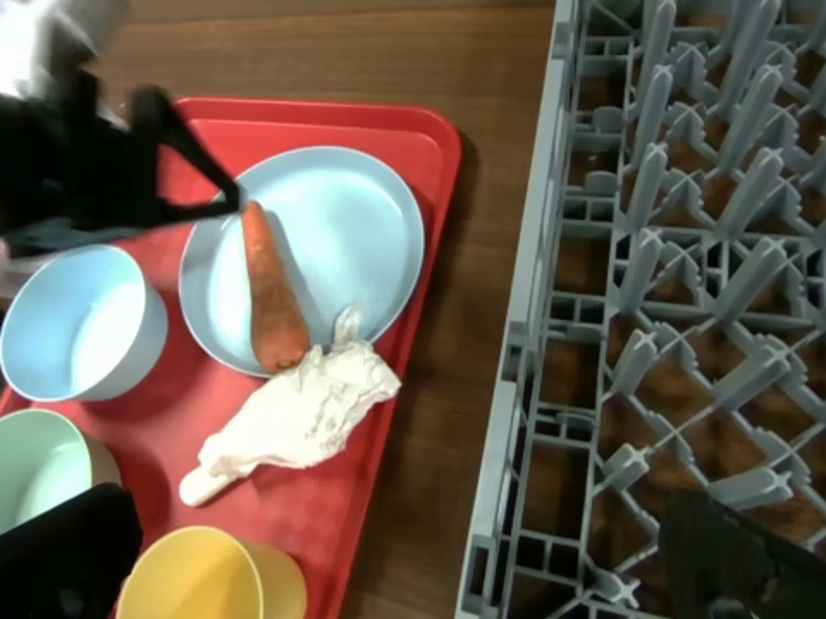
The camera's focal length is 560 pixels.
Gripper needs to go left or right to reach the dishwasher rack near (704, 71)? right
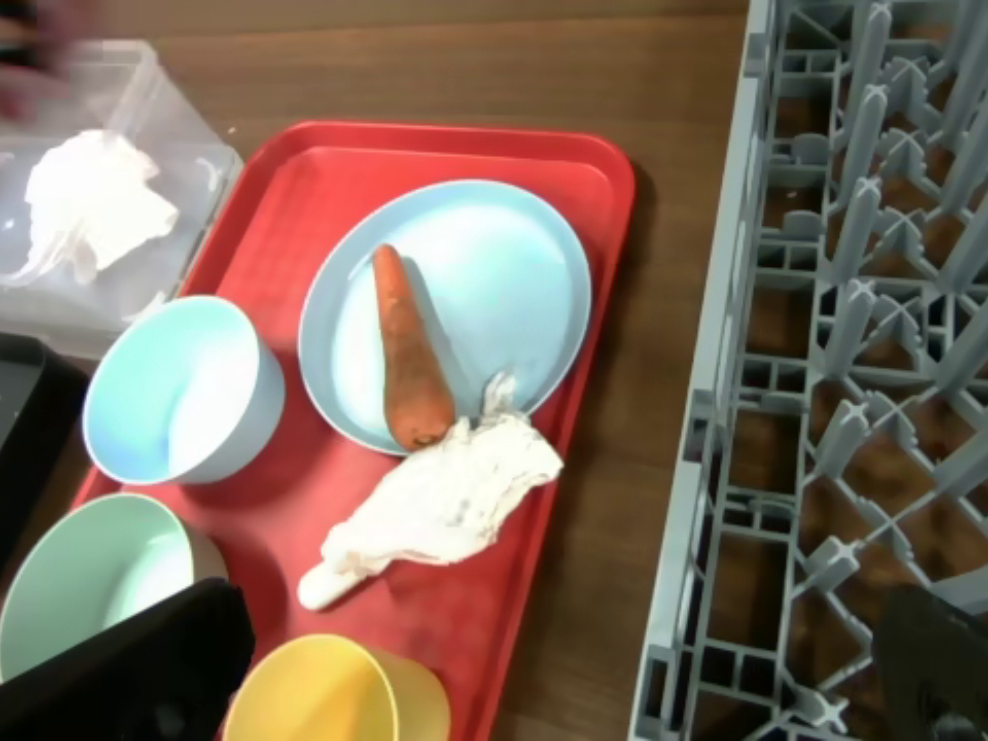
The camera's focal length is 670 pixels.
Gripper needs to go left or right to reach the dishwasher rack near (956, 398)? right
